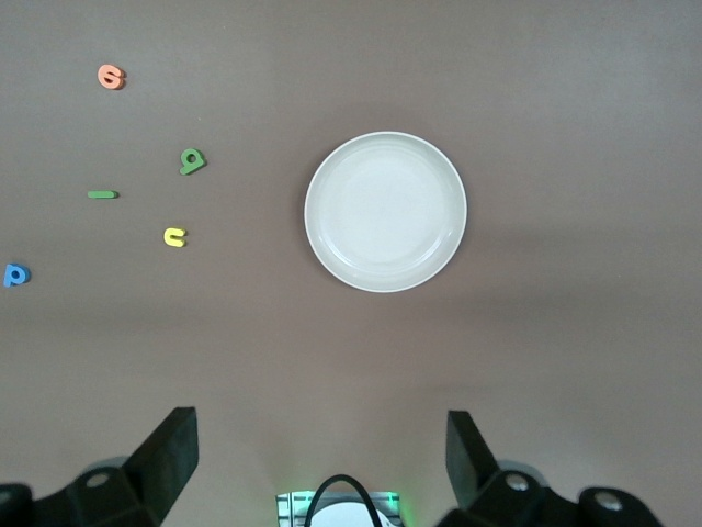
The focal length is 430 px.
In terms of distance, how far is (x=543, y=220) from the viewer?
0.543 meters

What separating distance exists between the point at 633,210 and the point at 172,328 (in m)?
0.631

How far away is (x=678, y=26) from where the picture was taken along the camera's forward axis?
47.9cm

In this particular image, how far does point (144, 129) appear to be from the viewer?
508mm

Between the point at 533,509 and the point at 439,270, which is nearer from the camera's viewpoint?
the point at 533,509

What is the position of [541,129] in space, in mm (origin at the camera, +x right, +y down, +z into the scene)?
(227, -165, 510)

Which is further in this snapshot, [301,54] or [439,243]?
[439,243]

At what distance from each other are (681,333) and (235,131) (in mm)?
661

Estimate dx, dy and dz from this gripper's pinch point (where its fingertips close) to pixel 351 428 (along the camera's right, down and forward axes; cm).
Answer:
(0.7, 18.5, 46.9)

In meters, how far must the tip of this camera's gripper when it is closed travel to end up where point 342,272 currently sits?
0.382

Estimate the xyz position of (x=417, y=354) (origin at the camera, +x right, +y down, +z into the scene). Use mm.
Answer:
(89, 125, 597)

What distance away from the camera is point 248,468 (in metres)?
0.654

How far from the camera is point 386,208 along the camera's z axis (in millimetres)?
533

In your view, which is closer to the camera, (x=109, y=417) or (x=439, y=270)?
(x=439, y=270)

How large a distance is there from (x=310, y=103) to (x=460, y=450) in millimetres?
455

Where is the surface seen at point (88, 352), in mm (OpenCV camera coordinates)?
(-375, 124, 594)

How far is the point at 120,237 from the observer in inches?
21.50

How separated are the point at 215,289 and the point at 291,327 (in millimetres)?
114

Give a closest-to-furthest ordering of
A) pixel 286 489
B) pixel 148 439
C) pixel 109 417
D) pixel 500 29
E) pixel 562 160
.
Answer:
pixel 148 439, pixel 500 29, pixel 562 160, pixel 109 417, pixel 286 489

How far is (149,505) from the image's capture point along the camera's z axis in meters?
0.116

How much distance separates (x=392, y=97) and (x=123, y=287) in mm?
426

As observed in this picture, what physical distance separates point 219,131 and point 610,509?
1.697 ft

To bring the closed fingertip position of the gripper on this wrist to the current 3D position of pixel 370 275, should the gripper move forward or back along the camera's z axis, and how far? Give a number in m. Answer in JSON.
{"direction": "forward", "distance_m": 0.386}

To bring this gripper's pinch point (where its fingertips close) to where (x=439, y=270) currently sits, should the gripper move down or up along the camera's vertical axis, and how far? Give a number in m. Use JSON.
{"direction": "up", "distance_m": 0.053}

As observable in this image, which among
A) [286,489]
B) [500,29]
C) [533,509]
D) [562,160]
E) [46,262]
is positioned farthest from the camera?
[286,489]

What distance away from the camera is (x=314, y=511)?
0.674 meters

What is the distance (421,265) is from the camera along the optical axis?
21.47 inches
